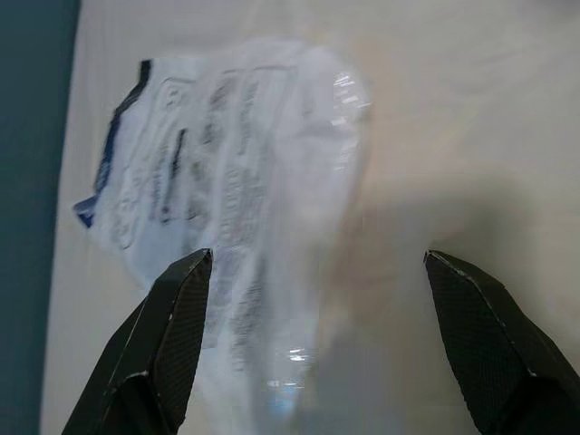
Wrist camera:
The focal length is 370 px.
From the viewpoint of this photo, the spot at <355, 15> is 12.4 centimeters away.
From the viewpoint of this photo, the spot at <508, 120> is 9.1 centimeters away.
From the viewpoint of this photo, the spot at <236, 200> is 14.9 centimeters away.
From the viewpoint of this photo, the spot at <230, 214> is 15.1 centimeters away.
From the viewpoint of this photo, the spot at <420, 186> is 10.2 centimeters away.
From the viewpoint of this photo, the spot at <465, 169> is 9.6 centimeters away.
